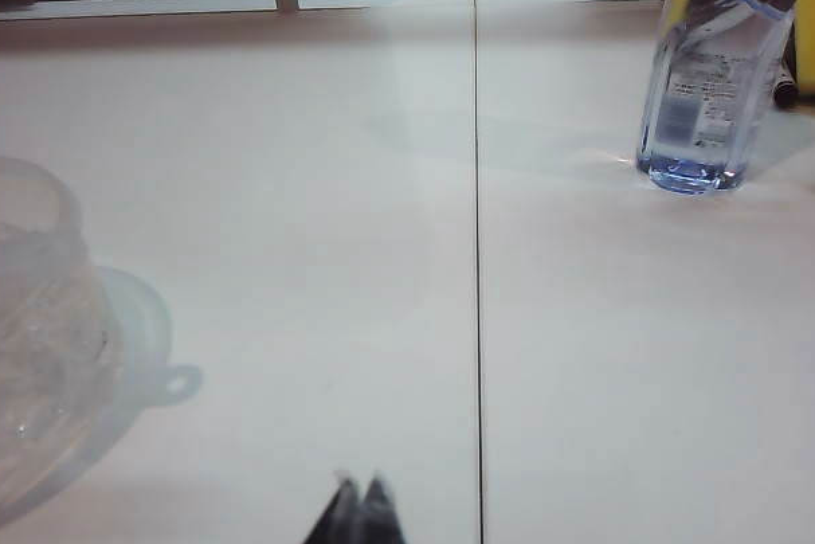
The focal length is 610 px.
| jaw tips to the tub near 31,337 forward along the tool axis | 107 mm |
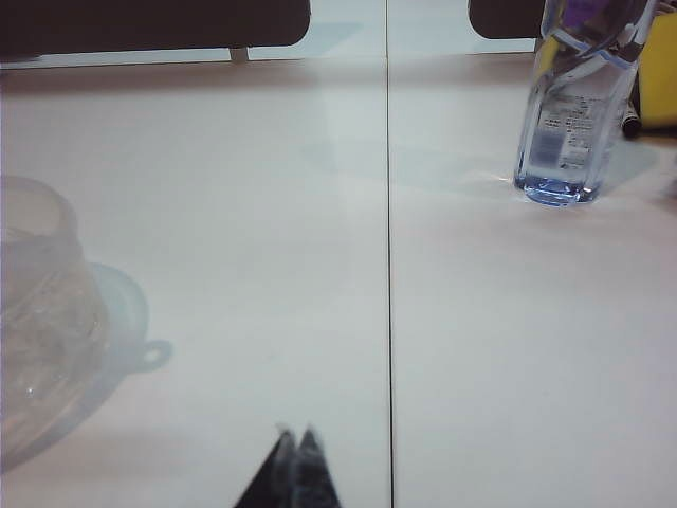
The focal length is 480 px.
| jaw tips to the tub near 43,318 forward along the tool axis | 110 mm |
